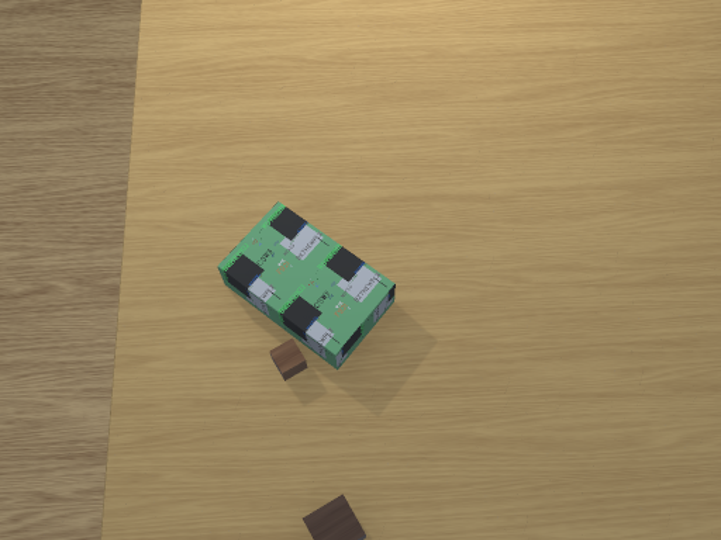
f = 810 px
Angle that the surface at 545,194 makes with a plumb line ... 90 deg
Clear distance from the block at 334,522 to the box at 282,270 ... 0.164 m
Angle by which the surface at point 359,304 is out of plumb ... 90 deg
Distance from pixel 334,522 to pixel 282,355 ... 0.218 m
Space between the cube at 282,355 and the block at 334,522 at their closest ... 0.169 m
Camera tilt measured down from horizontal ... 66 deg
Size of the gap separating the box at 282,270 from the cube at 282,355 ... 0.009 m
